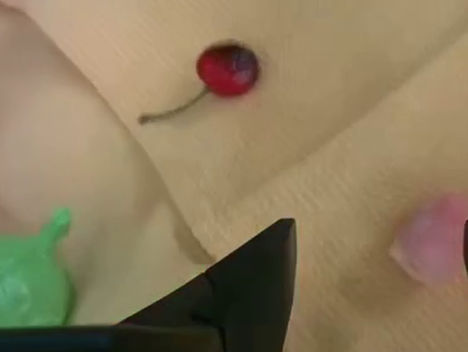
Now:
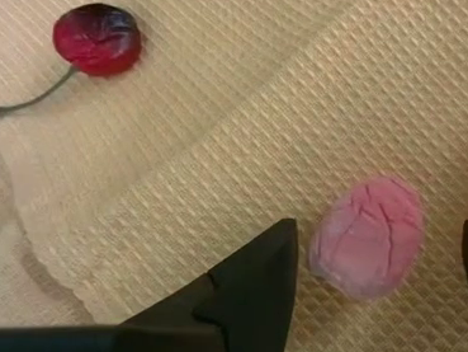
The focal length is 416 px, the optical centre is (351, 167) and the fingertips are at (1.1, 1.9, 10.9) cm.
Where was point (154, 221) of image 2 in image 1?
[282, 214]
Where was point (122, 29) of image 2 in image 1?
[246, 64]
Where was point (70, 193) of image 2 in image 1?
[211, 186]
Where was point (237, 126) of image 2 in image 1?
[344, 144]
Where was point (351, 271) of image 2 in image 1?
[425, 262]
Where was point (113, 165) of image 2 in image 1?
[242, 167]
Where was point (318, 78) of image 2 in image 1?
[405, 114]
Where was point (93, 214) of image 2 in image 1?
[233, 203]
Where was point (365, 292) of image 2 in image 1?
[433, 279]
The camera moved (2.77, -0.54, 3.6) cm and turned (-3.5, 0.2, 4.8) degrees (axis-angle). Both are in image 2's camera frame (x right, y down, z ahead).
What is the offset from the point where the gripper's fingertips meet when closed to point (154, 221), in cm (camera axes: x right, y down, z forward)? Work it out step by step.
Same point in image 1: (282, 214)
Lens distortion: small
Without the rotation = (282, 214) rotated by (3.5, -0.2, -4.8) degrees = (284, 194)
Shift in x = 284 - 154 = 130 px
Pixels from centre = 284 - 351 = -67 px
Depth = (focal length · move right - pixels from centre · move ahead) / shift = (416 · 2.77 - (-67) · 3.6) / 130 = (1152.32 - (-241.2)) / 130 = 1393.52 / 130 = 10.7 cm
Right of the camera = (x - centre x) · depth / focal length = (154 - 351) · 10.7 / 416 = -5.1 cm
Down from the camera = (y - centre y) · depth / focal length = (221 - 167) · 10.7 / 416 = 1.4 cm
From the fingertips = (right, down, depth) - fingertips = (-5.1, 1.4, 10.7) - (1.1, 1.9, 10.9) = (-6.2, -0.5, -0.2) cm
Would closing now pinch that exact spot? no
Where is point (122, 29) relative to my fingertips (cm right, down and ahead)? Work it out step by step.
Same point in image 1: (246, 64)
Lens distortion: small
Without the rotation = (246, 64) rotated by (3.5, -0.2, -4.8) degrees = (233, 46)
Shift in x = 233 - 122 = 111 px
Pixels from centre = 233 - 351 = -118 px
Depth = (focal length · move right - pixels from centre · move ahead) / shift = (416 · 2.77 - (-118) · 3.6) / 111 = (1152.32 - (-424.8)) / 111 = 1577.12 / 111 = 14.2 cm
Right of the camera = (x - centre x) · depth / focal length = (122 - 351) · 14.2 / 416 = -7.8 cm
Down from the camera = (y - centre y) · depth / focal length = (29 - 167) · 14.2 / 416 = -4.7 cm
From the fingertips = (right, down, depth) - fingertips = (-7.8, -4.7, 14.2) - (1.1, 1.9, 10.9) = (-8.9, -6.6, 3.3) cm
Would closing now pinch that exact spot? no
